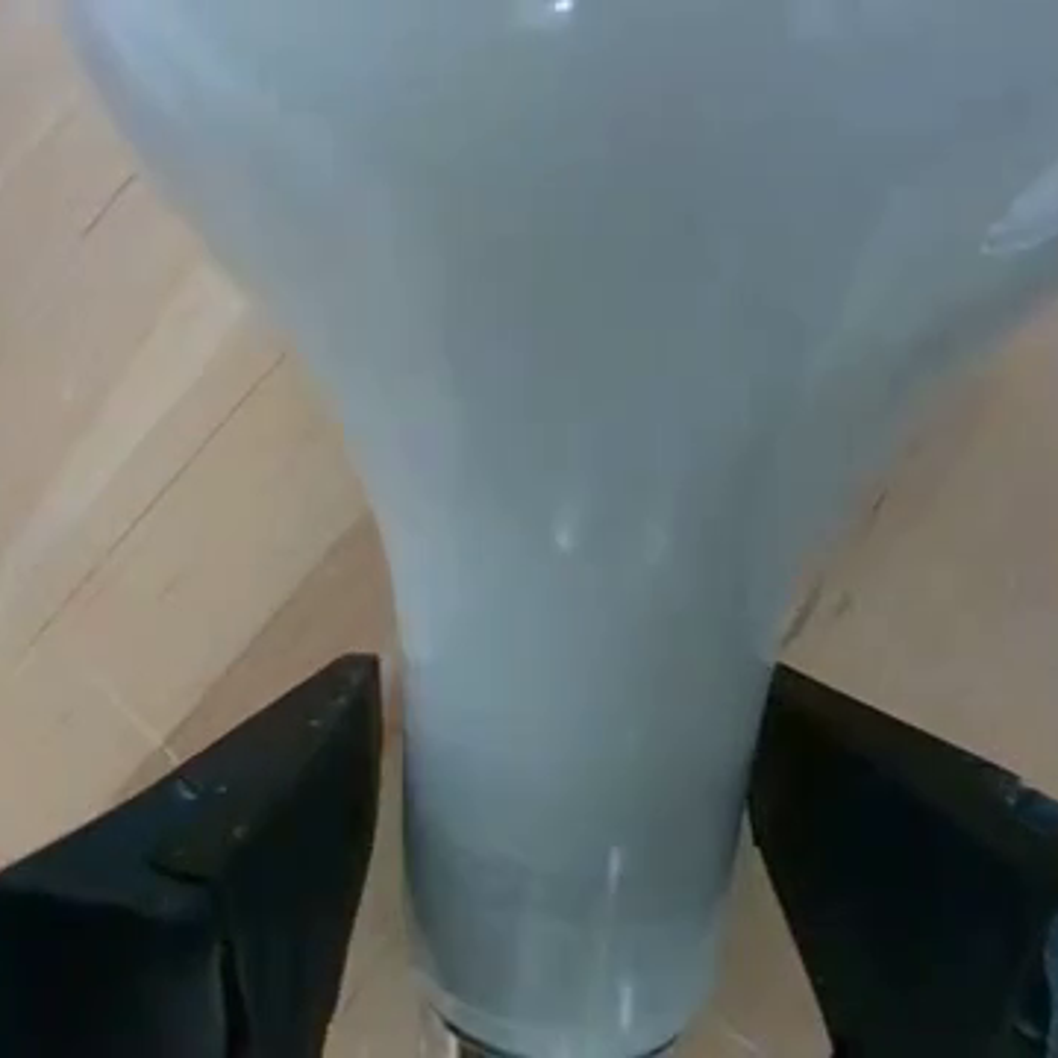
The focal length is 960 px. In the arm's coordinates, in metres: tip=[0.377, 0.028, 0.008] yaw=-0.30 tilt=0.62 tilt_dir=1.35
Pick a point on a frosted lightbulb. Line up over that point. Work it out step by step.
Frosted lightbulb: at (630, 412)
Going straight down, the gripper lands at: (534, 699)
Gap right in the picture ≈ 0.008 m
Gap up in the picture ≈ 0.021 m
Picture right, in the arm's axes = (cos(yaw), sin(yaw)) = (cos(-0.30), sin(-0.30)) = (0.955, -0.296)
Picture up, in the arm's axes = (-sin(yaw), cos(yaw)) = (0.296, 0.955)
Move = gap right · picture right + gap up · picture up = 0.008 · (0.955, -0.296) + 0.021 · (0.296, 0.955) = (0.014, 0.018) m
Target = tip + move = (0.377, 0.028) + (0.014, 0.018) = (0.391, 0.046) m
Distance to move = √(0.014² + 0.018²) = 0.023 m
Already lined up (within 0.02 m)? 0.023 ≥ 0.02, so no
